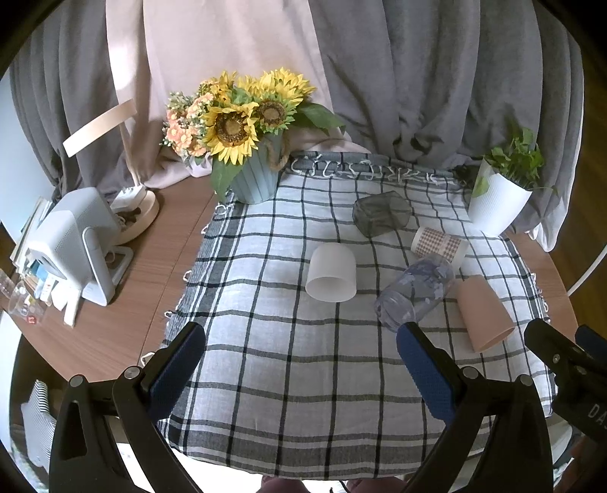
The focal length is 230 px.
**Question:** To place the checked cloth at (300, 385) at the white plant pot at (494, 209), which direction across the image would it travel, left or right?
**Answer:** right

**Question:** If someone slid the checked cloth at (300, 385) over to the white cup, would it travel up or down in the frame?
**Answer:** up

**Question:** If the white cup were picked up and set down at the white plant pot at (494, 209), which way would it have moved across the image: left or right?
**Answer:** right

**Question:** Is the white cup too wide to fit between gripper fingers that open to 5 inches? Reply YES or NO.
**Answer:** NO

